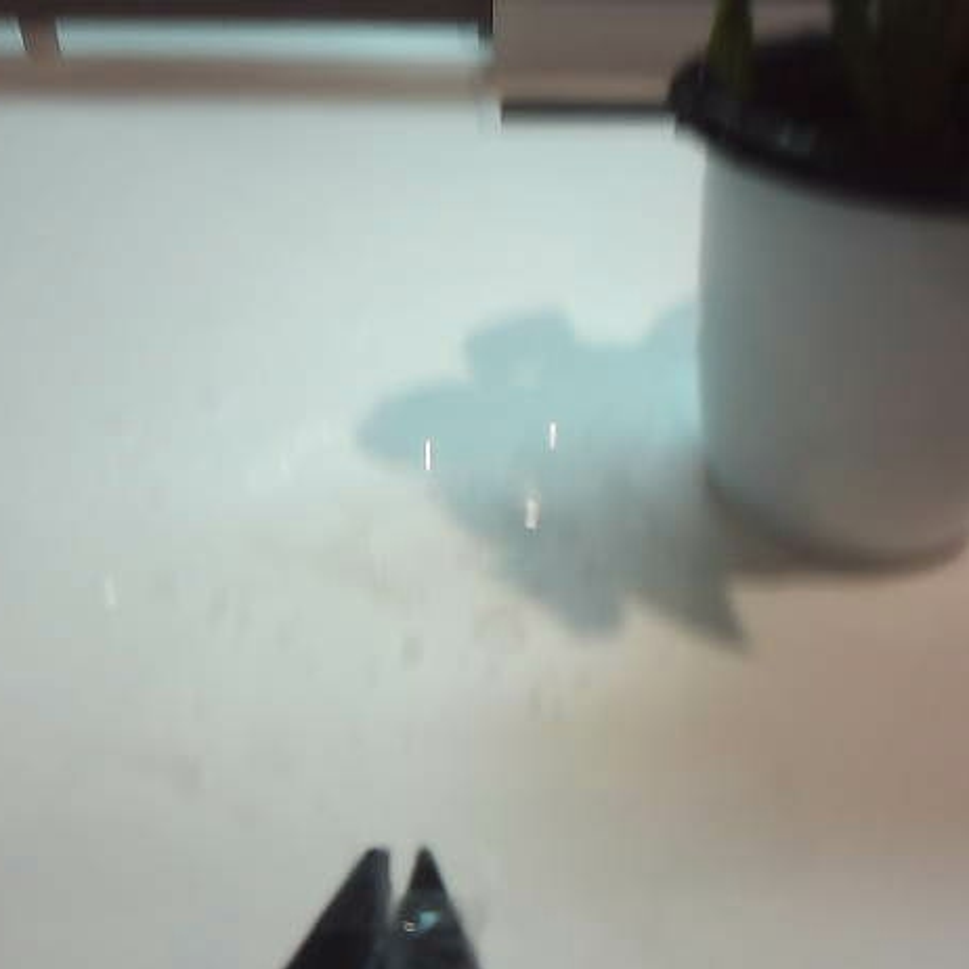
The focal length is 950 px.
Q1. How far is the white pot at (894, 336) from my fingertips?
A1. ~18.2 centimeters

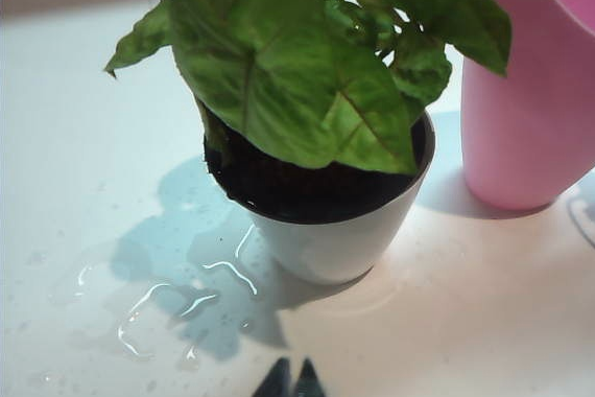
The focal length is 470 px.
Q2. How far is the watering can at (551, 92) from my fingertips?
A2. ~25.3 centimeters

